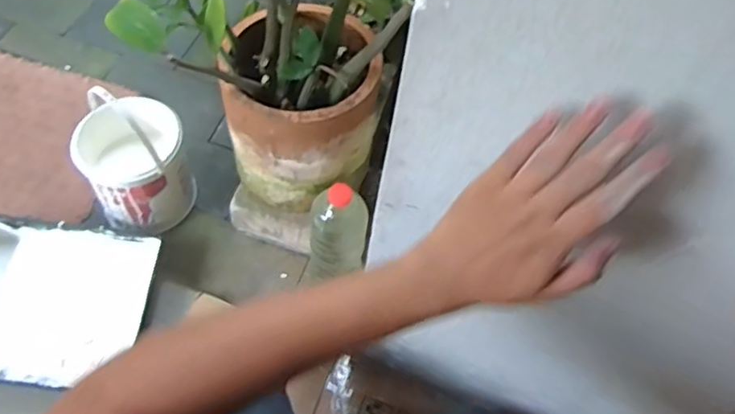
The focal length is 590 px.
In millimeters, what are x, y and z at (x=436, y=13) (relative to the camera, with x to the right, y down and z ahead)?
(44, -125, 375)

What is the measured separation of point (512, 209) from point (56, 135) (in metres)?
1.130

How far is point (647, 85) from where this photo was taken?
367mm

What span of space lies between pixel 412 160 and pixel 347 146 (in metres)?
0.408

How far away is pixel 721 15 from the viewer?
315 millimetres

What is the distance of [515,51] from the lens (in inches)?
14.93

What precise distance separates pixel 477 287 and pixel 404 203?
0.178 m

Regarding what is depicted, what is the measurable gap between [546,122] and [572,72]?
0.035 m

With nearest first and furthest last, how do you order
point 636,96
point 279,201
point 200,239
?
1. point 636,96
2. point 279,201
3. point 200,239

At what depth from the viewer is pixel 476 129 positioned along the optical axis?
0.454 metres

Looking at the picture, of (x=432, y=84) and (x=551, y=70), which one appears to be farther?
(x=432, y=84)

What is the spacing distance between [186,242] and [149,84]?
17.04 inches

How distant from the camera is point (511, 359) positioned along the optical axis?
83.6 cm

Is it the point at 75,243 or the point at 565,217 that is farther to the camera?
the point at 75,243

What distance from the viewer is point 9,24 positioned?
57.20 inches

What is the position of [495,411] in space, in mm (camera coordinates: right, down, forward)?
(180, 292, 885)

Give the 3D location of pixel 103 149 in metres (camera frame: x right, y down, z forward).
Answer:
(-0.501, -0.109, 1.063)

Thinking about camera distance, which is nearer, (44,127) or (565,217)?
(565,217)

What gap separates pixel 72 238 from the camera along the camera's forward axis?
1.032 meters

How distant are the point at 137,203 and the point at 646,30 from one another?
2.915ft

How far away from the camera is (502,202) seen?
1.313 ft

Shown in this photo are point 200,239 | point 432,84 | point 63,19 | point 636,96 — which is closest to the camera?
point 636,96

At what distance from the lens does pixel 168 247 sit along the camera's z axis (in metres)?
1.110
